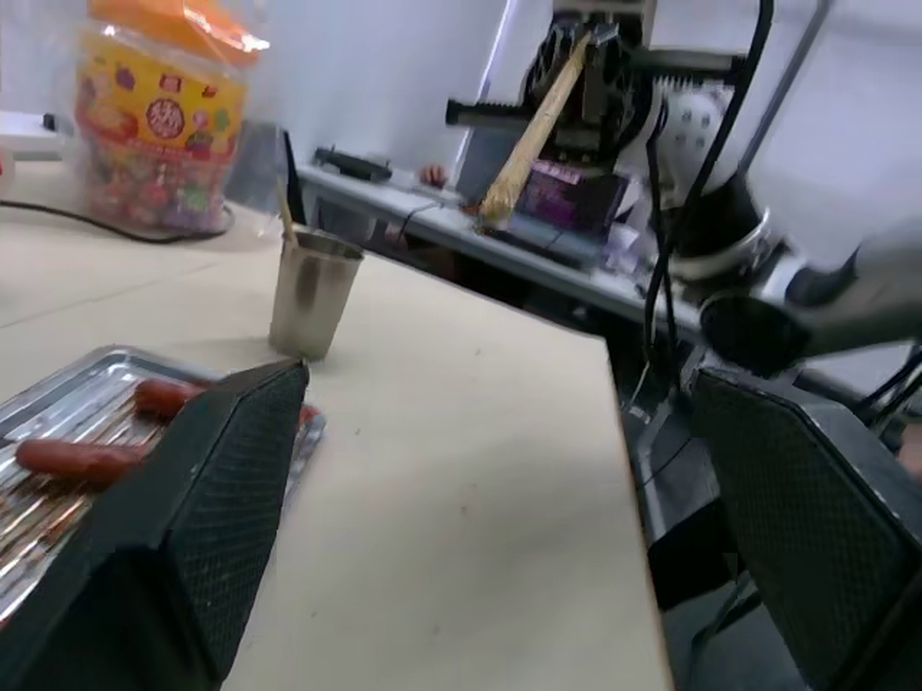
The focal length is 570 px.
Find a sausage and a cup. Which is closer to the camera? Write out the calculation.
Sausage: at (101, 464), depth ≈ 24.4 cm
Cup: at (319, 269), depth ≈ 41.3 cm
Comparison: 24.4 < 41.3
Closer: sausage
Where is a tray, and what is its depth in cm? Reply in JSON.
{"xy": [81, 403], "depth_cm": 29.4}
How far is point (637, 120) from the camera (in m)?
0.266
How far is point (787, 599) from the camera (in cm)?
7.3
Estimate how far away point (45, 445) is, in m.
0.239
